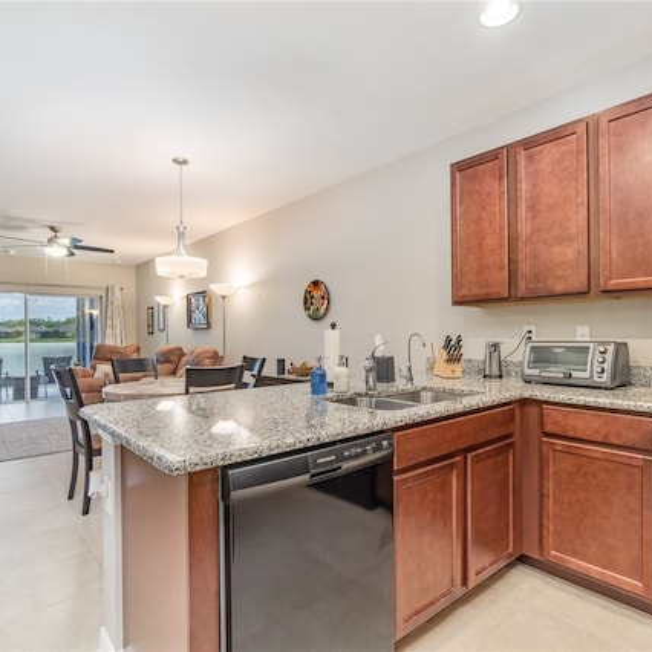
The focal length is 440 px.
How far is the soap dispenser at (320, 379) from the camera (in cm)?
215.6
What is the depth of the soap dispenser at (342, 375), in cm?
221.6
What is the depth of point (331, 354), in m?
2.46
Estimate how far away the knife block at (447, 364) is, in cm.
289.6
